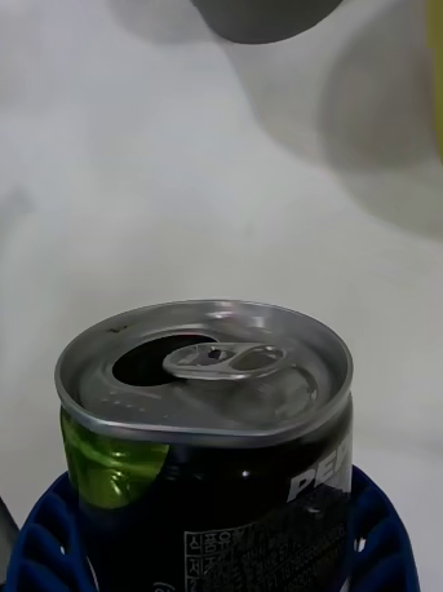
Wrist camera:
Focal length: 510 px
**what is distance between point (283,264) and point (349,88)
(Unit: centimeters)**
15.3

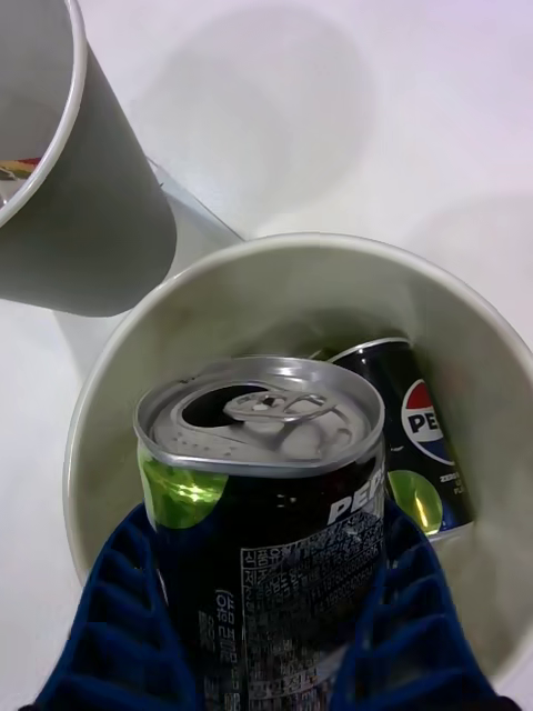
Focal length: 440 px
**what is distance between point (229,226) and point (476,137)
(Unit: centimeters)**
24.9

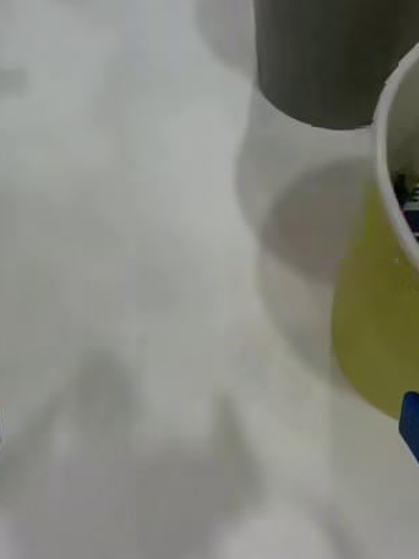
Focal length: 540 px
**what is distance between point (10,245) and point (221,171)
(Unit: centimeters)**
19.8

